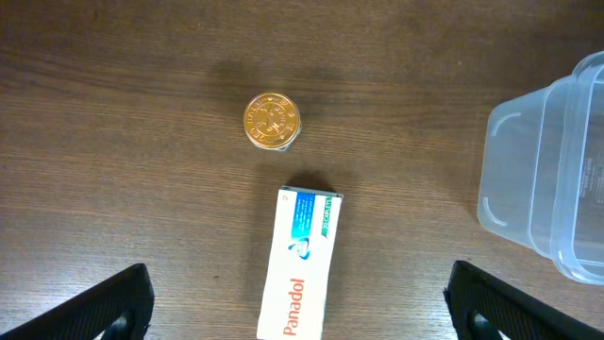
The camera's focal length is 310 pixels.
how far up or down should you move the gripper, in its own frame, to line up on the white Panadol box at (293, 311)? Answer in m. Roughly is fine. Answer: 0.12 down
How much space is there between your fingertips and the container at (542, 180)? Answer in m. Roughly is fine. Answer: 0.20
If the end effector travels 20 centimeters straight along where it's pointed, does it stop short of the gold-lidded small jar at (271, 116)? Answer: nope
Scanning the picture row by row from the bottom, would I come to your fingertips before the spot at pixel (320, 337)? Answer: nope
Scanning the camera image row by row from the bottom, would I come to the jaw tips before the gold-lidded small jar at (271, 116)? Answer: yep
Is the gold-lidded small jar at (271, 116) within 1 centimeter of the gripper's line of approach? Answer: nope
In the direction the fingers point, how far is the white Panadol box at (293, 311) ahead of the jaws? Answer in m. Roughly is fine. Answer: 0.09
